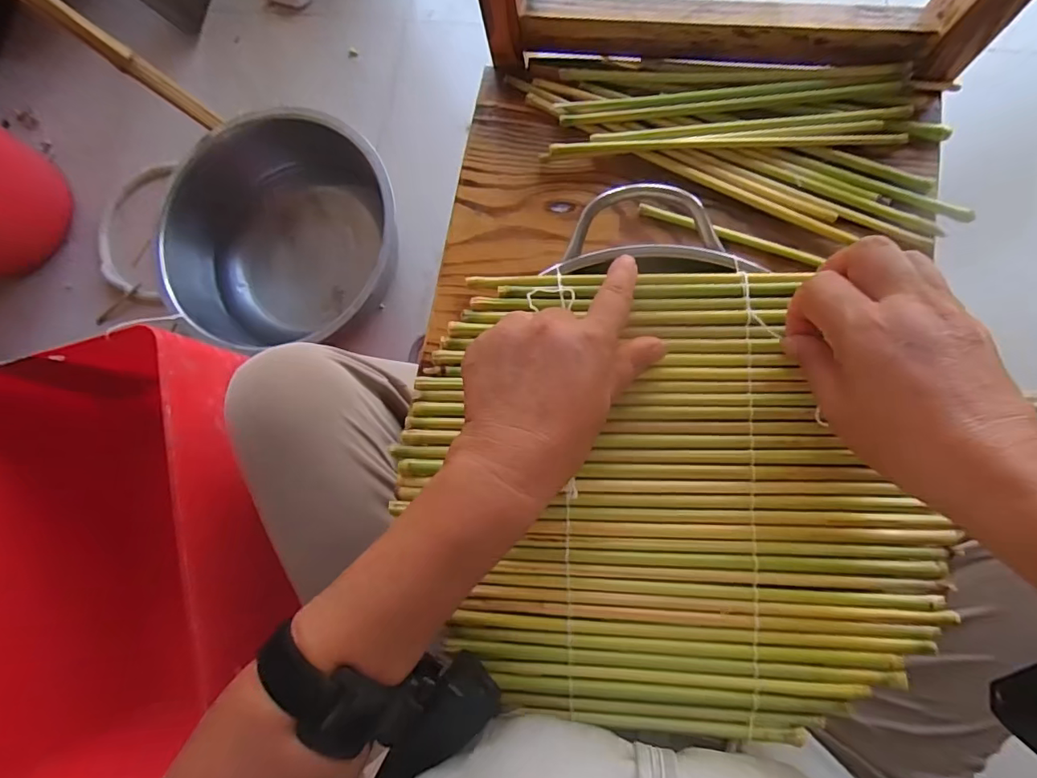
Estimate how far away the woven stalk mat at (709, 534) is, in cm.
29.6
